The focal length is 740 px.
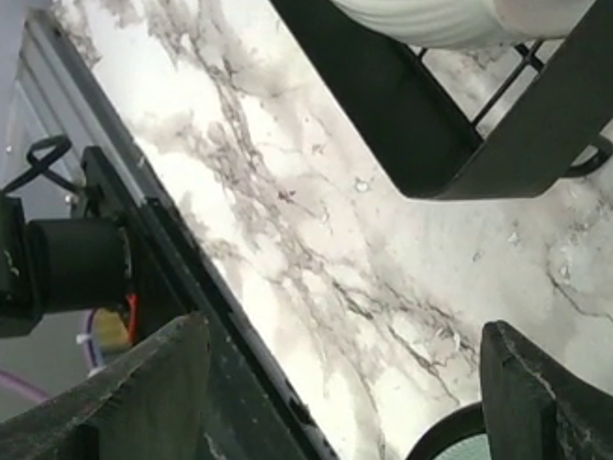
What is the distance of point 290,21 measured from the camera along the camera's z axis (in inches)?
10.35

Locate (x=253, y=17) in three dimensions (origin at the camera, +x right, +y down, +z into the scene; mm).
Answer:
(-27, -111, 390)

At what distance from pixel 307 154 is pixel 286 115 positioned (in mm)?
27

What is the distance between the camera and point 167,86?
47.3 cm

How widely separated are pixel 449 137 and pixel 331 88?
0.141 feet

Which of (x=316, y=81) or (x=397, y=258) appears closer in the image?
(x=397, y=258)

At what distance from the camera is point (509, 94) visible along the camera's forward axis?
0.258 m

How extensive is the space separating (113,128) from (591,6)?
1.475 ft

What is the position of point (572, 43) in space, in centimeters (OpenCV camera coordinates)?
(5.9, -4.1, 15.8)

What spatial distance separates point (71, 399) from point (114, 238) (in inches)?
15.75

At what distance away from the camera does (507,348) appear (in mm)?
119

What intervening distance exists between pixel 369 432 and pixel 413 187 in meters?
0.154

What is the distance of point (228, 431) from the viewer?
16.70 inches

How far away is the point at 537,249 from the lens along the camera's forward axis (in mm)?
251

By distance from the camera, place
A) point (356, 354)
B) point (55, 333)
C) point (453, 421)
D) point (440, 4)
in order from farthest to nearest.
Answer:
point (55, 333)
point (356, 354)
point (453, 421)
point (440, 4)

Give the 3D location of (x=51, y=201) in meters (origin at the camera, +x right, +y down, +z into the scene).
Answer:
(-0.209, -0.024, 0.624)

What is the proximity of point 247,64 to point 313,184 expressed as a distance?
8.6 cm

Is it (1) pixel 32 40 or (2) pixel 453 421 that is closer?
(2) pixel 453 421

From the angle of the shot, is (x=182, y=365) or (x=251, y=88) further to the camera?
(x=251, y=88)

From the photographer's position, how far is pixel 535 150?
0.195 metres

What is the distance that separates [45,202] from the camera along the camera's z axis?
63.6 centimetres

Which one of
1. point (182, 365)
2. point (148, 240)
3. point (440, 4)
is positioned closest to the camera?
point (182, 365)

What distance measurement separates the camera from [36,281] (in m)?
0.461
